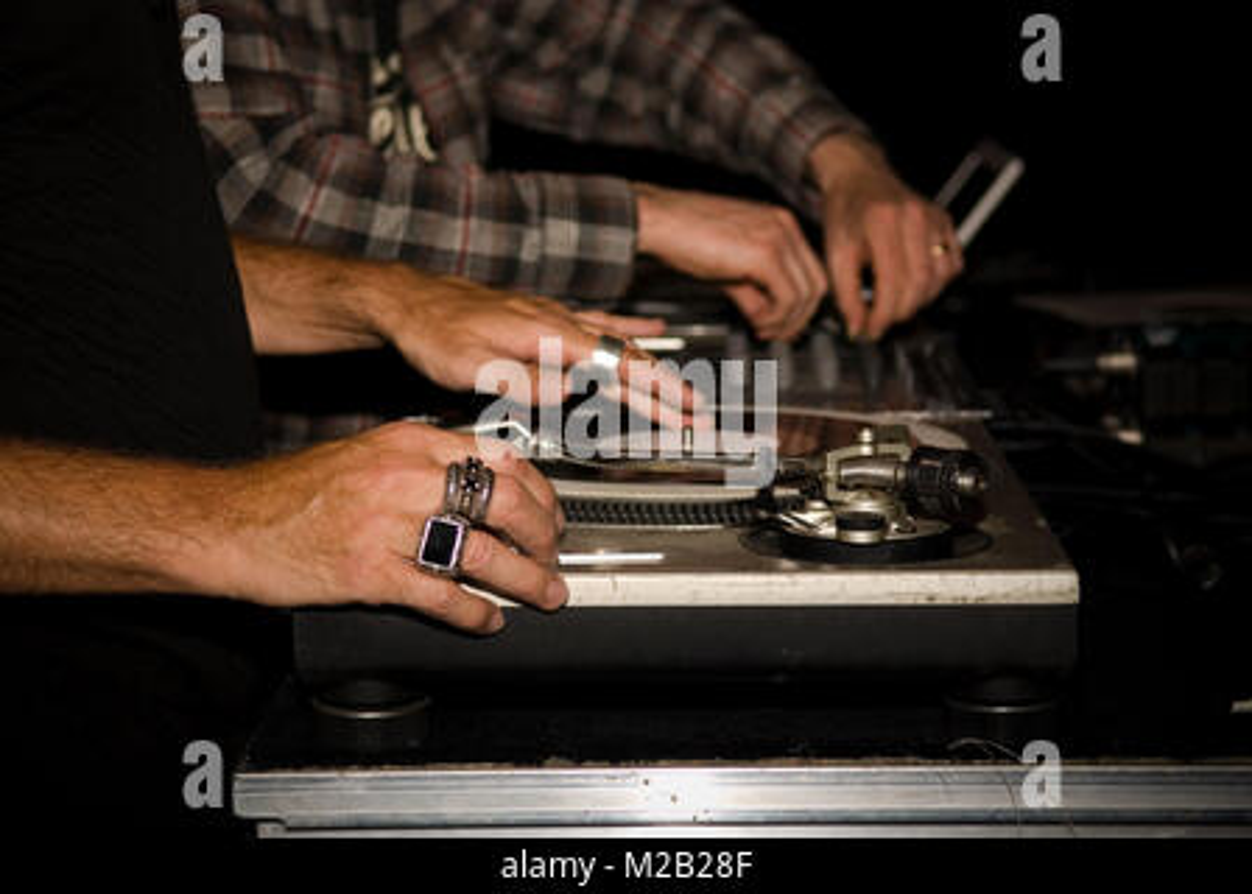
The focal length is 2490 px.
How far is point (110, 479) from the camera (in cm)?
104.9
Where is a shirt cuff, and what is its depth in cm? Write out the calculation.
Location: (585, 236)
Edges: (582, 177), (585, 300)
Size in pixels = sqrt((585 - 582)^2 + (300 - 177)^2) = 123 px
Physical size ≈ 7.5 cm
Distance from the camera = focal length * physical size / size in pixels = 2490 * 7.5 / 123 = 151.8 cm
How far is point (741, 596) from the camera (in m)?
0.993
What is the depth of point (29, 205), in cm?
112.2
